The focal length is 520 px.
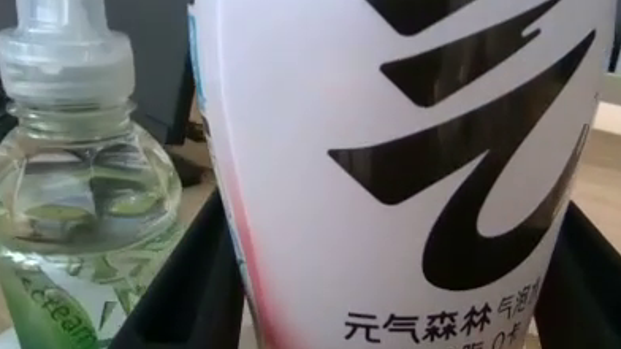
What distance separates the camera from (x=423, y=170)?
68 mm

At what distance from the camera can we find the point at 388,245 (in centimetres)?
7.3

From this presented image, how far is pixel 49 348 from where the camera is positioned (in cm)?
16.1

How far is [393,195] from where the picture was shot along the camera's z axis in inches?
2.75
